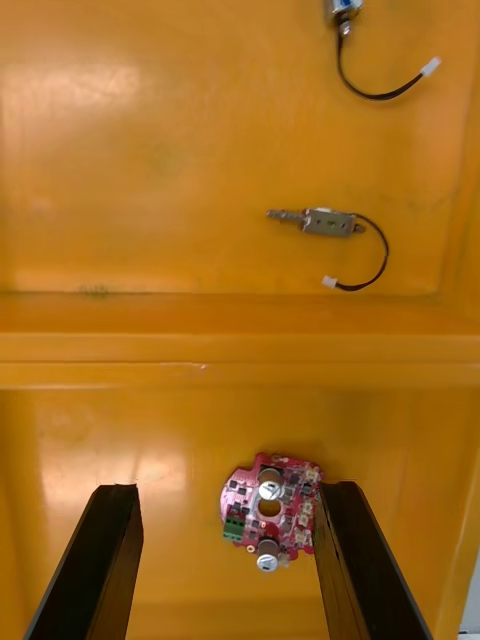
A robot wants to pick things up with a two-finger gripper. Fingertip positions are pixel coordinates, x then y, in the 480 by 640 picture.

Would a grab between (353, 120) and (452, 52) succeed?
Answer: Yes

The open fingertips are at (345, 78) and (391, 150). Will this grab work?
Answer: No

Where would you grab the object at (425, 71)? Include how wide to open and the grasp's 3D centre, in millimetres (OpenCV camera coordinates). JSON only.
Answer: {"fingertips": [[389, 64], [411, 109]], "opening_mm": 28, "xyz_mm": [97, -127, 221]}

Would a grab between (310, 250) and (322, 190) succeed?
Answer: Yes

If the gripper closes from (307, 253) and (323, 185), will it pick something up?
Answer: Yes

